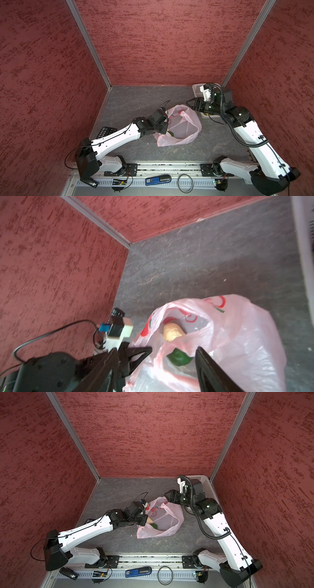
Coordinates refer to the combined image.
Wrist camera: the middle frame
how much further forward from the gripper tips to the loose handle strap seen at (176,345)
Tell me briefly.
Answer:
Approximately 2.5 in.
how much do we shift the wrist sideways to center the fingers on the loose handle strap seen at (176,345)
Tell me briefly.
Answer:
1.5 in to the right, more or less.
